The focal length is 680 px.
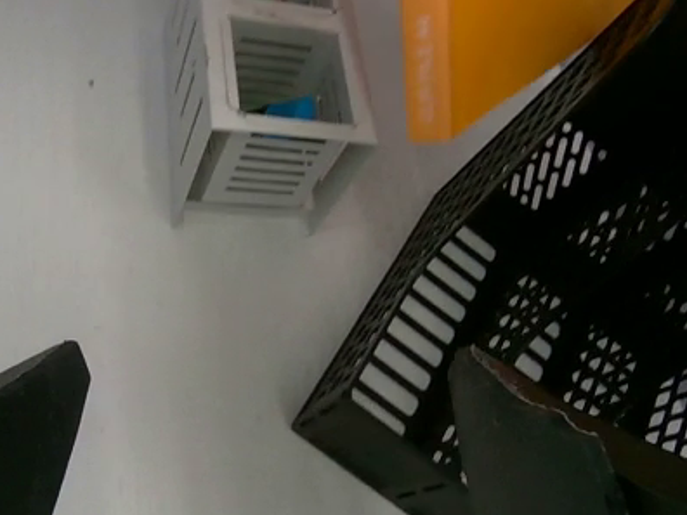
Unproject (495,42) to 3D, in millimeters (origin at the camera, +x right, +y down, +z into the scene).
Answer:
(76, -108, 354)

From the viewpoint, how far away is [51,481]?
12.4 cm

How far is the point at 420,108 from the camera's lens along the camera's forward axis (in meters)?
0.342

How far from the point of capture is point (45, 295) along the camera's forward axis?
43.4 centimetres

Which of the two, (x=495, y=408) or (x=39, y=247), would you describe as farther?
(x=39, y=247)

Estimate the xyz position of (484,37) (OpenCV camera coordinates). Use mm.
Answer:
(69, -108, 343)

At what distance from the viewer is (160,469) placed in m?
0.417

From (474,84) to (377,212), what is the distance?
23.3 centimetres

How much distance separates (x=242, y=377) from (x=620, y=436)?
0.388 metres

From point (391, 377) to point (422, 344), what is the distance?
0.138 feet

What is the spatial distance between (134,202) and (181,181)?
0.049 metres

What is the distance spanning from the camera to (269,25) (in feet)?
1.436

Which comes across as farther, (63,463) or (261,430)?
(261,430)

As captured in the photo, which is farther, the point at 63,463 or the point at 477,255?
the point at 477,255

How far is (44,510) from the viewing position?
0.121 m

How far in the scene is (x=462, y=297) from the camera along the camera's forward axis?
567 mm

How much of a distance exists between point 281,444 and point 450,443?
0.128 m

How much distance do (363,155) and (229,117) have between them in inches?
3.78

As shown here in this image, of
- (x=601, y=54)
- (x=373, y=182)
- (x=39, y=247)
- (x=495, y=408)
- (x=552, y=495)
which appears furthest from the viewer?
(x=373, y=182)

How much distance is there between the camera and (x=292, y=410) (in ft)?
1.542

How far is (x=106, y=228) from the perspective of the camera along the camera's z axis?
472 mm

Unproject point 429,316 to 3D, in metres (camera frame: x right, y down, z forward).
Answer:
(0.068, 0.047, 0.547)

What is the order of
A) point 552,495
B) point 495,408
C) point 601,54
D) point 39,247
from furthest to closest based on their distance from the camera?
1. point 39,247
2. point 601,54
3. point 495,408
4. point 552,495
